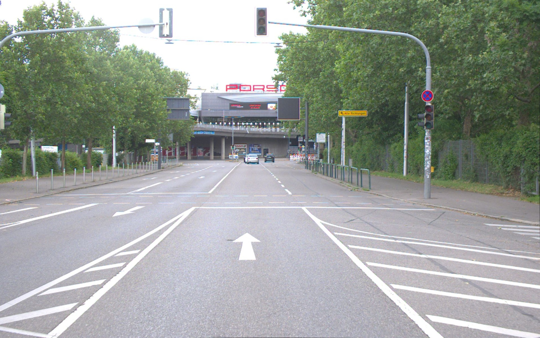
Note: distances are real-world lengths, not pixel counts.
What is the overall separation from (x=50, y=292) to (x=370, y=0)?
2964cm

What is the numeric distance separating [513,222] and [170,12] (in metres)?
15.3

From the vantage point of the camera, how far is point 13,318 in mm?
9080

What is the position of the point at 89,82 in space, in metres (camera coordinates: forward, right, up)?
(53.99, -9.99, 4.63)

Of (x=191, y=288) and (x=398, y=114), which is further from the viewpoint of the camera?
(x=398, y=114)

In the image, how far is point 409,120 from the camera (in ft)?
210

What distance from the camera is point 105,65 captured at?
220ft

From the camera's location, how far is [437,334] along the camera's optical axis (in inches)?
329

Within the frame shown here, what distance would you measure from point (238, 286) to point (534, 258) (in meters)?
5.84

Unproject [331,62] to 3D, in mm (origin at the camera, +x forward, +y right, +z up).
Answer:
(73219, 4802, 7738)

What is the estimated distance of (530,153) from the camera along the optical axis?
35.4m

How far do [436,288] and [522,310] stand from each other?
1680mm

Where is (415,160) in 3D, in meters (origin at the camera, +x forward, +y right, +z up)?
(56.77, 8.67, 0.31)

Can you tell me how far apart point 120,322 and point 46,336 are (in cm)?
92

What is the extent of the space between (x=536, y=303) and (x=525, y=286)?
1317 millimetres

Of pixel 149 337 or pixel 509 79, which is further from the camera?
pixel 509 79

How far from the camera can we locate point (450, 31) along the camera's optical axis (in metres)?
42.6

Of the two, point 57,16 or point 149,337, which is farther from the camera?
point 57,16

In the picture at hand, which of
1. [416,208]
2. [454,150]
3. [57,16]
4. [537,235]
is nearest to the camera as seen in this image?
[537,235]

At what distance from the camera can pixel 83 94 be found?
53.8 meters

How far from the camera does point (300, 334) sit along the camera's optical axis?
8.36m

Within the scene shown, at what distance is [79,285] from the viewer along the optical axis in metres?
11.5

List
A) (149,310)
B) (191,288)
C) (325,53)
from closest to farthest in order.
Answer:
1. (149,310)
2. (191,288)
3. (325,53)
